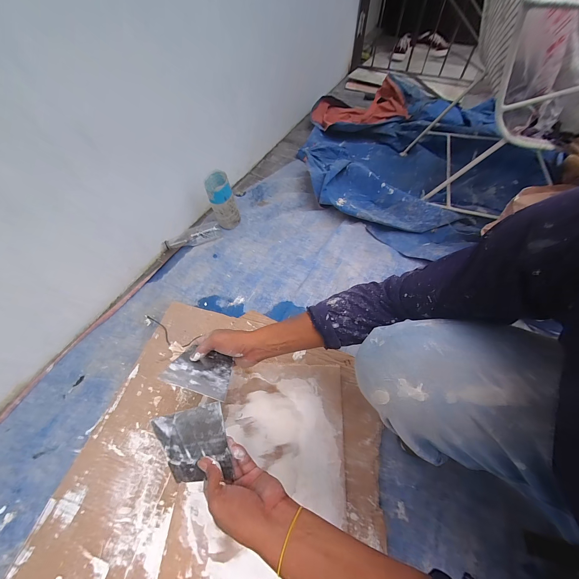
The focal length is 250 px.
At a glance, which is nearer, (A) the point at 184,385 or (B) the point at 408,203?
(A) the point at 184,385

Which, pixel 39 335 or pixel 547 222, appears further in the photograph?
pixel 39 335

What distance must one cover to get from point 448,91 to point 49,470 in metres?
2.153

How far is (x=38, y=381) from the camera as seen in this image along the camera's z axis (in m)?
0.615

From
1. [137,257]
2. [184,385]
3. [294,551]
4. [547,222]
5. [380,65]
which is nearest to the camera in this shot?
[547,222]

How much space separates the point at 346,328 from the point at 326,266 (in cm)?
40.8

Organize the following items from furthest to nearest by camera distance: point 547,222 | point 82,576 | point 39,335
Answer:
point 39,335 → point 82,576 → point 547,222

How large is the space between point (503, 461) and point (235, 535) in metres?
0.296

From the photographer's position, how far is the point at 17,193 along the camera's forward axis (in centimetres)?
47.2

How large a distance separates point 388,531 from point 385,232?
758 millimetres

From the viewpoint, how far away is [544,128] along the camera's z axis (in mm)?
563

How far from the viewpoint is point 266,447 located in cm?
52.2

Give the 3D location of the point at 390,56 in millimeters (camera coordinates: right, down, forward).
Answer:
(644, -1495, 1596)

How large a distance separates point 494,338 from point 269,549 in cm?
33.3

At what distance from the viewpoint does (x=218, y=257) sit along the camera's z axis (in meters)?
0.813

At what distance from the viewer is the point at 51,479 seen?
0.511 meters

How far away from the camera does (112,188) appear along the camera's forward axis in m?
0.638

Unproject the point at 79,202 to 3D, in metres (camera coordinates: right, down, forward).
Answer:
(-0.480, -0.199, 0.570)

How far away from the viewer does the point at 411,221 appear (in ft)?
2.606

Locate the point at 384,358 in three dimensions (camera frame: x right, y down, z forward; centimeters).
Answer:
(10.1, 7.4, 26.6)

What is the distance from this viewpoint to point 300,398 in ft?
1.880

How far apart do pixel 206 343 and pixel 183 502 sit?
1.104ft

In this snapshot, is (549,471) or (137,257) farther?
(137,257)
